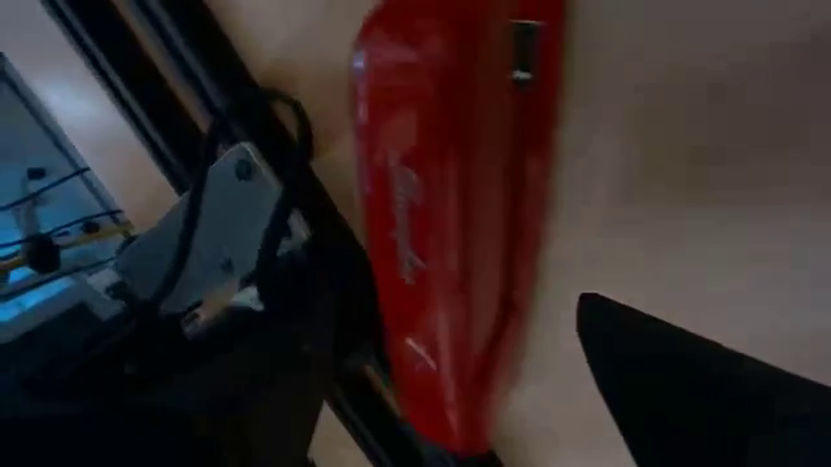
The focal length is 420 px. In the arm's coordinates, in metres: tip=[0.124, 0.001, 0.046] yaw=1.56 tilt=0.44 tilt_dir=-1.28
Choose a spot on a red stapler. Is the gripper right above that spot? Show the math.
Red stapler: pixel (448, 221)
Where the gripper would land: (513, 219)
Gap right in the image ≈ -0.007 m
Gap up in the image ≈ 0.020 m
Image right, in the arm's axes = (cos(yaw), sin(yaw)) = (cos(1.56), sin(1.56)) = (0.011, 1.000)
Image up, in the arm's axes = (-sin(yaw), cos(yaw)) = (-1.000, 0.011)
Move = gap right × image right + gap up × image up = -0.007 × (0.011, 1.000) + 0.020 × (-1.000, 0.011) = (-0.020, -0.007) m
Target = tip + move = (0.124, 0.001) + (-0.020, -0.007) = (0.104, -0.006) m
Distance to move = √((-0.020)² + (-0.007)²) = 0.021 m
Lined up (within 0.02 m)? 0.021 ≥ 0.02, so no
